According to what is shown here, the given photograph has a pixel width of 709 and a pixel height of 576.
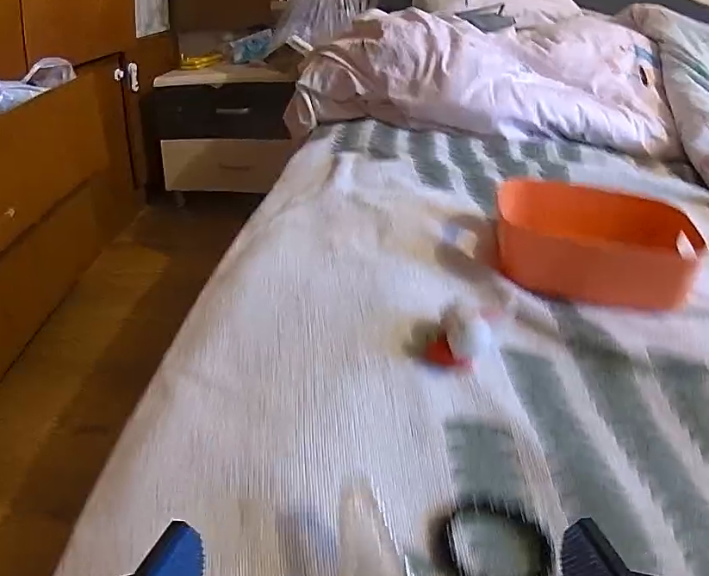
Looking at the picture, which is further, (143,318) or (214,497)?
(143,318)

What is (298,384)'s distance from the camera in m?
0.34

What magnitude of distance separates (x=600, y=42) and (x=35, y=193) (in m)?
1.13

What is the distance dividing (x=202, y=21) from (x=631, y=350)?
1.69 m

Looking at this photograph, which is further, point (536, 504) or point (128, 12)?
point (128, 12)

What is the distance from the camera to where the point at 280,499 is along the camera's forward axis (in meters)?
0.26

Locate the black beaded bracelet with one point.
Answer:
(491,549)

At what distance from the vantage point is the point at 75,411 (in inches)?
34.69

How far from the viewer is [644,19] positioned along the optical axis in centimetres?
104.4

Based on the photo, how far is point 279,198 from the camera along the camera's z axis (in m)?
0.67

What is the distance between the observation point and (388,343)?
1.231 feet

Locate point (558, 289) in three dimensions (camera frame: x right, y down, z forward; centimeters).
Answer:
(17.9, -0.3, 44.7)

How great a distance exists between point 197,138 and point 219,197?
0.735 ft

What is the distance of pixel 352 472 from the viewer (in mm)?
278

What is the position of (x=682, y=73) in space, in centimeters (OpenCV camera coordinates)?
(67.0, -48.7, 90.5)

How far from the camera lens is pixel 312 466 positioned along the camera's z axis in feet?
0.92

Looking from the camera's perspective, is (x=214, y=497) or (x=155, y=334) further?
(x=155, y=334)

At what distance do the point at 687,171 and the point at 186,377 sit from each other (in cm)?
91.9
